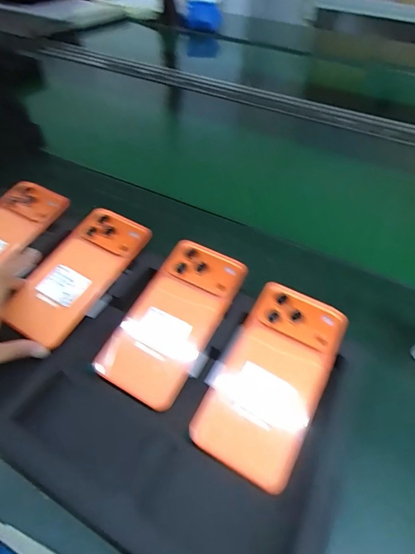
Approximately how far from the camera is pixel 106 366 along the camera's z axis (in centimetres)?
29.7

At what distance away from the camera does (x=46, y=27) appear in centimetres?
114.2

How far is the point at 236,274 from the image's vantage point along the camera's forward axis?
1.093ft

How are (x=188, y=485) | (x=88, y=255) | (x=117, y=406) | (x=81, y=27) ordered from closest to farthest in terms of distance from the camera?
(x=188, y=485)
(x=117, y=406)
(x=88, y=255)
(x=81, y=27)

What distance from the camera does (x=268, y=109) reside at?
753mm

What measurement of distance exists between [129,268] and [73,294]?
61 millimetres

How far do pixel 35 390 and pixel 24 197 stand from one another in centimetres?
25.5

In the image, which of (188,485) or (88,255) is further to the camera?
(88,255)

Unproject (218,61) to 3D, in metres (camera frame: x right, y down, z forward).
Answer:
(0.042, -0.835, 1.283)

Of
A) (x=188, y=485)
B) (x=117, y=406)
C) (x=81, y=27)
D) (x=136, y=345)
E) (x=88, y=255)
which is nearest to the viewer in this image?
(x=188, y=485)

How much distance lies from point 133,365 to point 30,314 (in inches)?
4.75

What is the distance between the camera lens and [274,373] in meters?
0.28

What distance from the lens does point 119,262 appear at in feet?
1.17

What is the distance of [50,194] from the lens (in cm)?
41.6

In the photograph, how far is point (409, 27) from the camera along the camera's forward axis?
177.7 centimetres

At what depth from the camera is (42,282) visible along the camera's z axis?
13.48 inches

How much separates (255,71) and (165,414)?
4.153 ft

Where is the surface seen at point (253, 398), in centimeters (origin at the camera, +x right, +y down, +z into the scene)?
(3.8, 10.2, 27.7)

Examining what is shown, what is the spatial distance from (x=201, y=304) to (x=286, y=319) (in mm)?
81

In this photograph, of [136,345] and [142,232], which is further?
[142,232]

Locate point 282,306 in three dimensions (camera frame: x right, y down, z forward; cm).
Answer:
(7.1, 2.8, 31.1)

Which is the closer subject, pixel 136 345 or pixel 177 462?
pixel 177 462

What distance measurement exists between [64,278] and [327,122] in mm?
638
